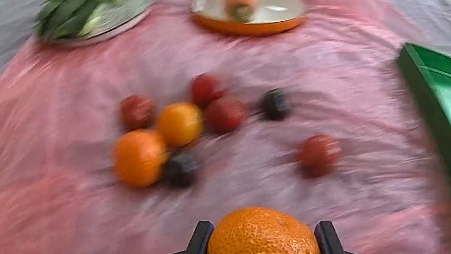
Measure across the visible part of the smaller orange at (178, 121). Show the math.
True size ≈ 3.9 cm
Opposite edges: (168, 105), (193, 143)
Apparent size = sqrt((193 - 168)^2 + (143 - 105)^2) = 45 px
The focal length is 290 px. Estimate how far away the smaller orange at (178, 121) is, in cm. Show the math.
Depth = focal length * true size / apparent size = 290 * 3.9 / 45 = 25.1 cm
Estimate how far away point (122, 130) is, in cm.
23.7
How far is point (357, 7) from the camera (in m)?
0.428
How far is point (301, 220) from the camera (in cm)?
20.2
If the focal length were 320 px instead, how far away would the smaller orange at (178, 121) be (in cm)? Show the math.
Depth = focal length * true size / apparent size = 320 * 3.9 / 45 = 27.7 cm
